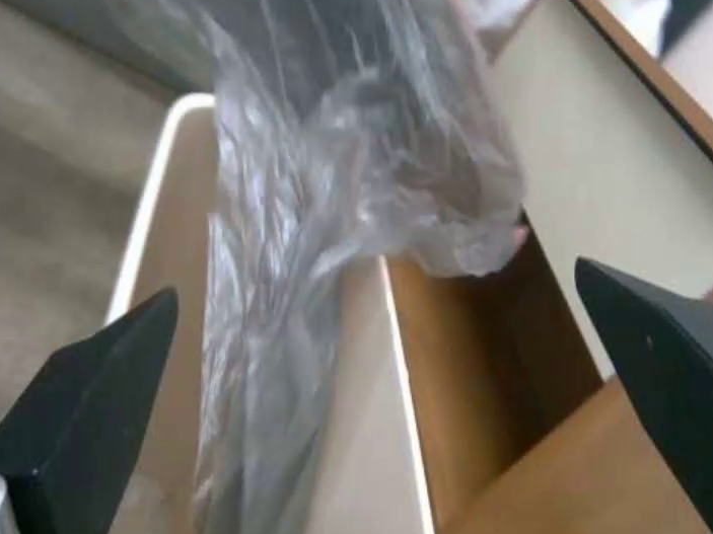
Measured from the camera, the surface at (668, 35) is 0.828 metres away.
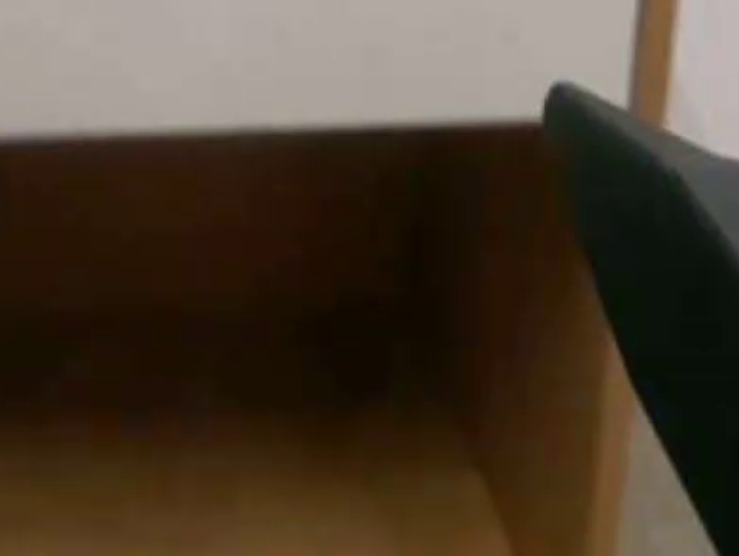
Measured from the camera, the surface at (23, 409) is 0.557 metres away.
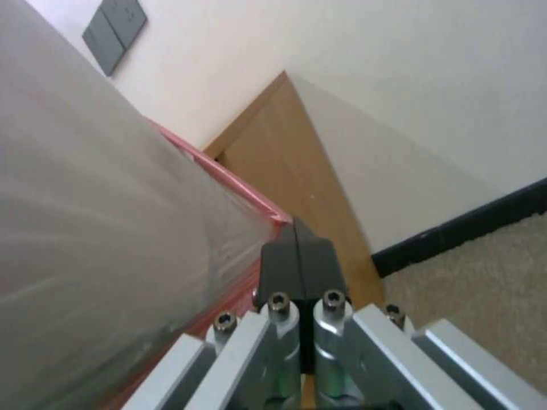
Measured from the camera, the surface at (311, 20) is 0.524 metres away.
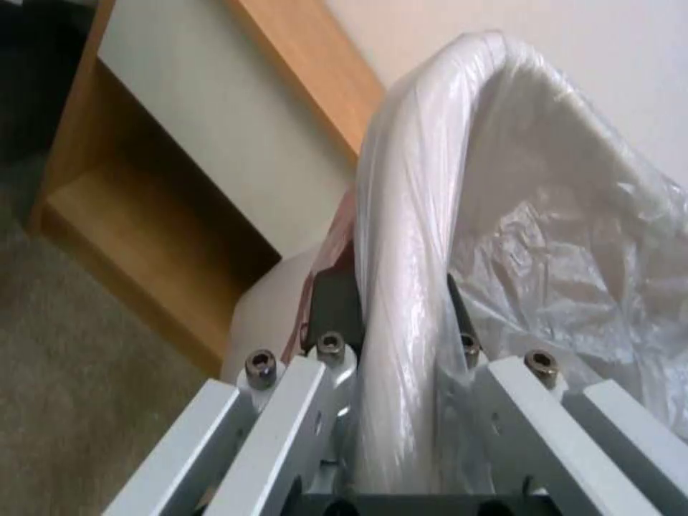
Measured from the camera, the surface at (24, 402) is 0.446 metres away.
